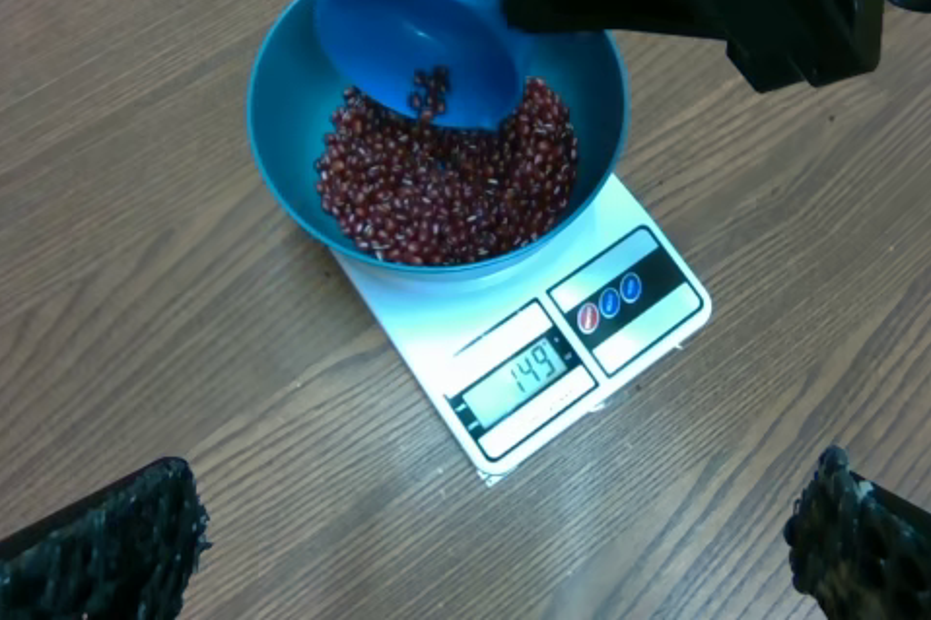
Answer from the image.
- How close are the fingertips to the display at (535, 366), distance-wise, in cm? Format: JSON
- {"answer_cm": 22.8}
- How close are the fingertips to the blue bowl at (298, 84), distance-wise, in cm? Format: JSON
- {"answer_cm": 26.3}
